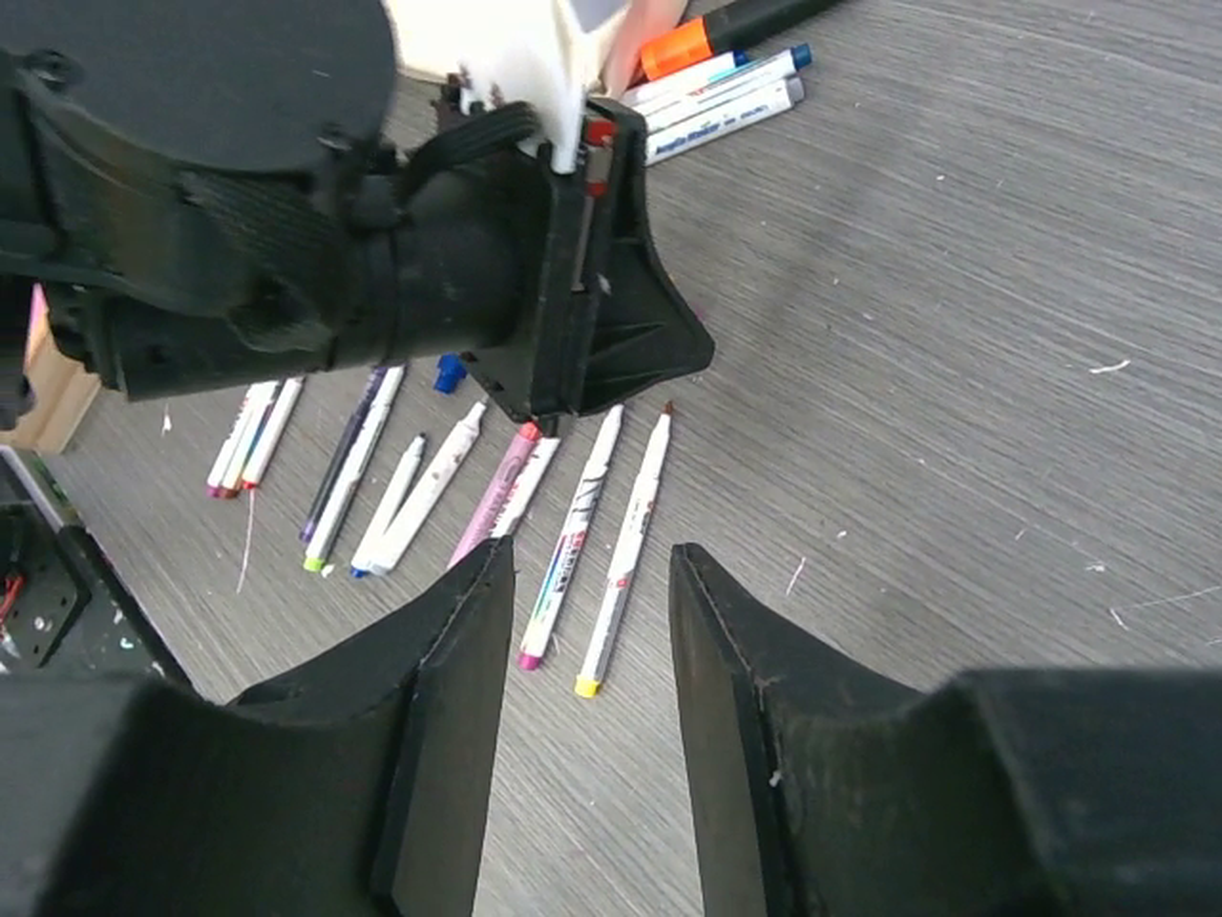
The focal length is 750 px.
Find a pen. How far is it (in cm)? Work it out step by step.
Position in the image: (631, 543)
Endpoints: (586, 695), (669, 403)
Span in pixels = sqrt((669 - 586)^2 + (695 - 403)^2) = 304 px
Real span ≈ 13.4 cm
Distance from the camera = focal length * real span / span in pixels = 750 * 13.4 / 304 = 33.1 cm
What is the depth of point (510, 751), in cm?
34.7
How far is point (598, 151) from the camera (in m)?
0.194
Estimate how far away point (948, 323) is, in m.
0.296
